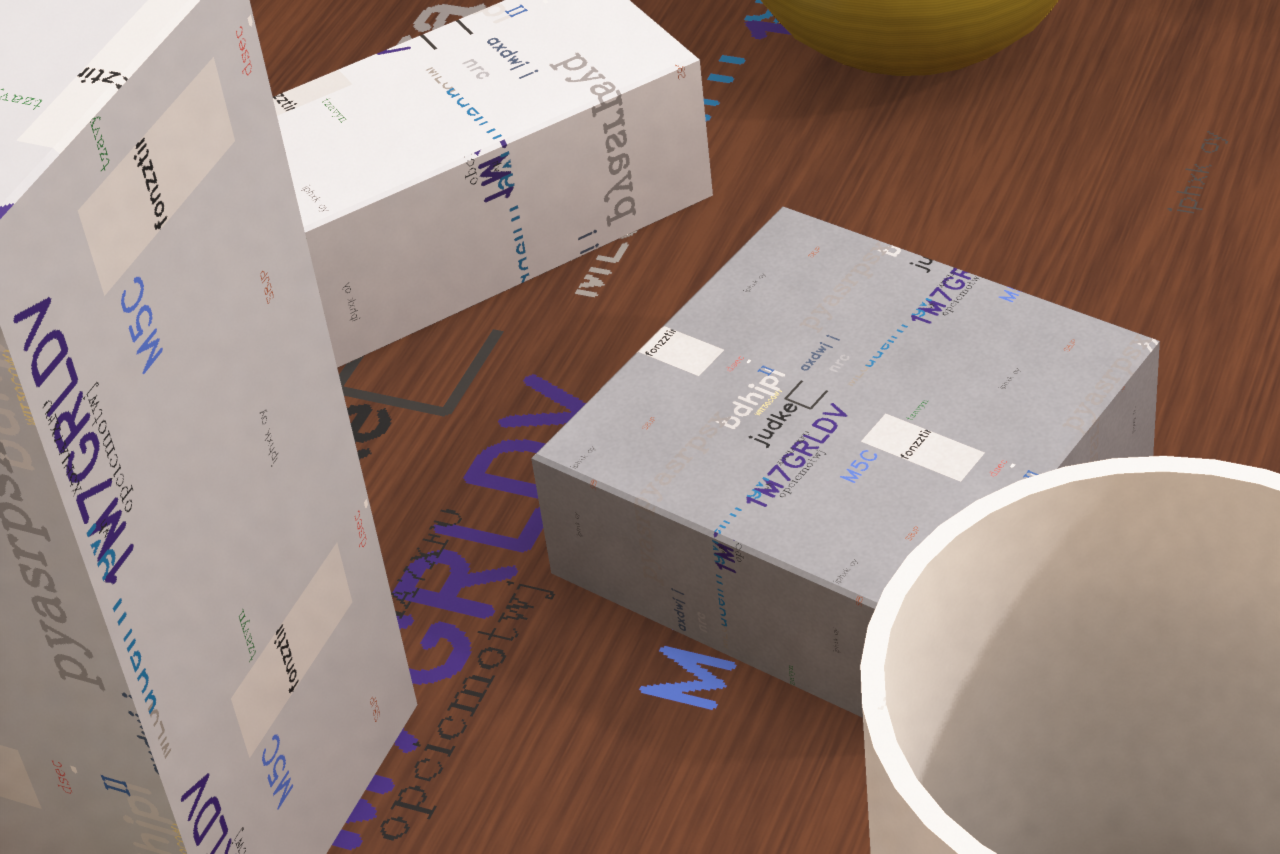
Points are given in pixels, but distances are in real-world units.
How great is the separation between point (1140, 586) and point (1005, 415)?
0.09 m

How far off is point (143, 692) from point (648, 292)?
0.20m

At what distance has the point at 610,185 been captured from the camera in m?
0.54

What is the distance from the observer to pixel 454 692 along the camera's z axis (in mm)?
457

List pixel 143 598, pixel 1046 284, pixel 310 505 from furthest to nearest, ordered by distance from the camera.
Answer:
pixel 1046 284, pixel 310 505, pixel 143 598

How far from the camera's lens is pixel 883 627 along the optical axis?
332mm

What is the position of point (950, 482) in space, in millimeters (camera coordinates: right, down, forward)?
(53, 10, 439)

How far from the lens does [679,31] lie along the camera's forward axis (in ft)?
1.97

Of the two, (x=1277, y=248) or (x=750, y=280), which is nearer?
(x=750, y=280)

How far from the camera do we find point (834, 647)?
0.43m

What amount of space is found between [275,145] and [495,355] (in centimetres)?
15.9

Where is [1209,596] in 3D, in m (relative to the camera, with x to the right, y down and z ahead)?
(0.081, 0.024, 0.362)

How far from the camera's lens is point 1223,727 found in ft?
1.25

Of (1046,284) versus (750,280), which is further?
(1046,284)

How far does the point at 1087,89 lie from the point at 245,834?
27.1 cm

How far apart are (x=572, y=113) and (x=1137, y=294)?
0.396 feet

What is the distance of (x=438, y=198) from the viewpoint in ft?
1.68

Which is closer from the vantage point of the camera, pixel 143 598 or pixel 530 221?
pixel 143 598

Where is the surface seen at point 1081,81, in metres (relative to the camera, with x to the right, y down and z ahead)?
(0.099, -0.078, 0.572)

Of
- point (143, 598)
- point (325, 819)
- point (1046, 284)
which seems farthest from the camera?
point (1046, 284)

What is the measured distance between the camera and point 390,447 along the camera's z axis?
0.51 meters

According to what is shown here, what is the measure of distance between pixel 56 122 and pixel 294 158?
0.20 metres

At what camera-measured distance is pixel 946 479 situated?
1.441 feet
